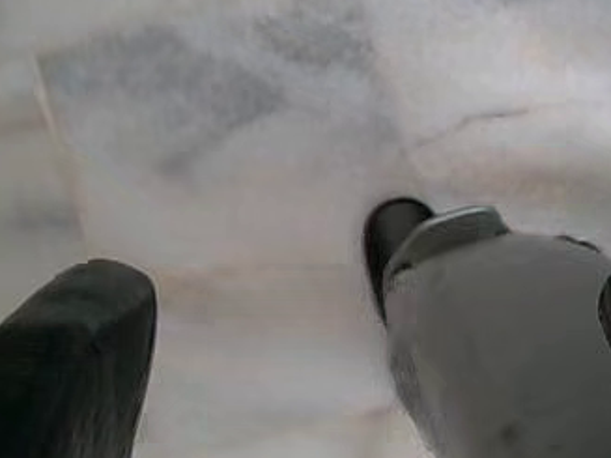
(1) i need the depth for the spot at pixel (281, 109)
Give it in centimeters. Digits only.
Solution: 59.6
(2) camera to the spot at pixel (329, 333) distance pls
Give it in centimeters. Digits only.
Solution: 61.3
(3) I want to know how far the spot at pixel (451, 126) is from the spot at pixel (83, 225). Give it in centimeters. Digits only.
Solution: 30.4
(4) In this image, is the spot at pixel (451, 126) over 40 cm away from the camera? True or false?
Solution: true
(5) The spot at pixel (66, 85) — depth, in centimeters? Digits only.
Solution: 60.0
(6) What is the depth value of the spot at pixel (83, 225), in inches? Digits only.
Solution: 24.0
